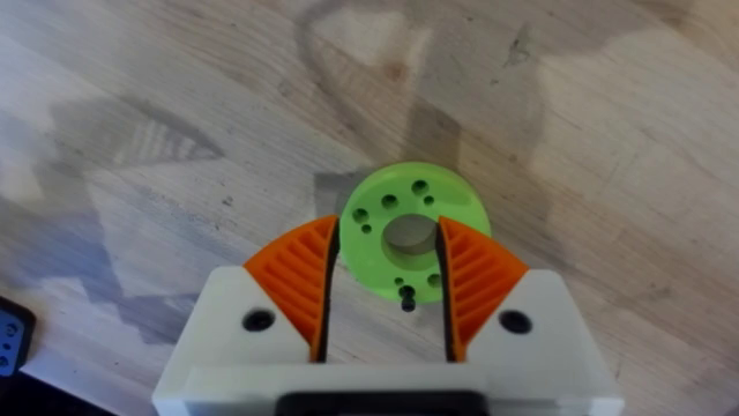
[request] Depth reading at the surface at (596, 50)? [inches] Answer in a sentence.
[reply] Seen from the camera, the surface at (596, 50) lies at a depth of 8.5 inches.
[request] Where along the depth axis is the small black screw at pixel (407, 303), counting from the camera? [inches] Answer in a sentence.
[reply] Relative to the camera, the small black screw at pixel (407, 303) sits at a depth of 10.0 inches.
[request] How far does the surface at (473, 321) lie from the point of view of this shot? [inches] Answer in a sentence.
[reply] The depth of the surface at (473, 321) is 4.8 inches.
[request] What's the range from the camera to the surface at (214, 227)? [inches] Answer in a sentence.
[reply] From the lens, the surface at (214, 227) is about 11.1 inches away.
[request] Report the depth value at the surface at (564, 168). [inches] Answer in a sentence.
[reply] The distance between the lens and the surface at (564, 168) is 9.5 inches.
